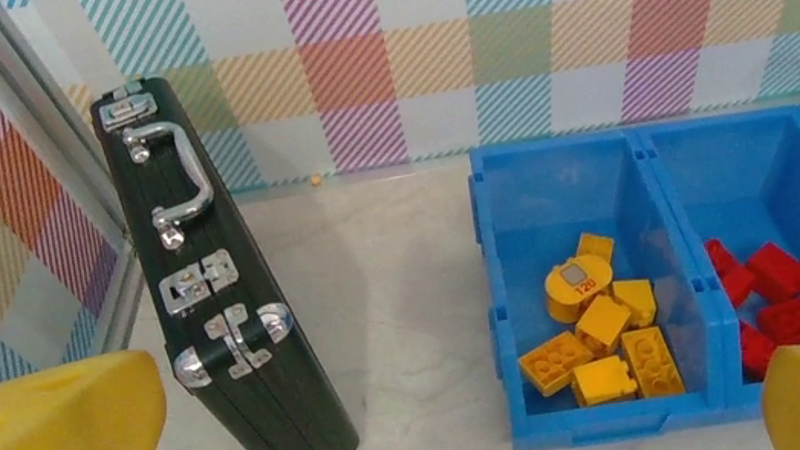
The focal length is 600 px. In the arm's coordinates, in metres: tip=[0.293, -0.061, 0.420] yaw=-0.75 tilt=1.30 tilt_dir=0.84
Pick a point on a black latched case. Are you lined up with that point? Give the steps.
Black latched case: at (242, 355)
Spot straight below the gripper: below the image
Offset right in the image: about -0.130 m
Offset up in the image: about 0.122 m
Image right, in the arm's axes = (cos(yaw), sin(yaw)) = (cos(-0.75), sin(-0.75)) = (0.732, -0.682)
Image up, in the arm's axes = (-sin(yaw), cos(yaw)) = (0.682, 0.732)
Move = offset right * image right + offset up * image up = -0.130 * (0.732, -0.682) + 0.122 * (0.682, 0.732) = (-0.012, 0.178) m
Goal = tip + move = (0.293, -0.061) + (-0.012, 0.178) = (0.281, 0.117) m
Length of the move = sqrt((-0.012)^2 + 0.178^2) = 0.178 m
Lined up (within 0.02 m)? 0.178 >= 0.02, so no
